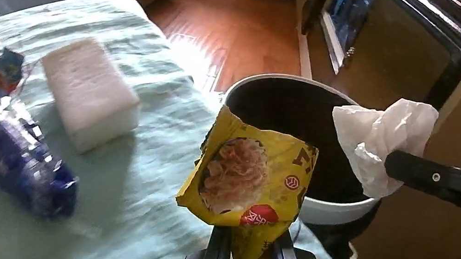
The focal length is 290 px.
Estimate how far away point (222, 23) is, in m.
1.473
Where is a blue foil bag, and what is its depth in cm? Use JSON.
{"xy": [2, 129], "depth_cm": 10.8}
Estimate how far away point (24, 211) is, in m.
0.125
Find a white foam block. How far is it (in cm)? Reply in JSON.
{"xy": [95, 102], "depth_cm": 15.3}
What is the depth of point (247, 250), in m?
0.107
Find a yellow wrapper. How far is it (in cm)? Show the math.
Location: (249, 183)
Opposite edges: (191, 173), (293, 221)
Size in pixels = √((293 − 191)² + (221 − 173)²) = 113 px
Physical size ≈ 4.1 cm
Distance from the camera = focal length × physical size / size in pixels = 290 × 4.1 / 113 = 10.5 cm
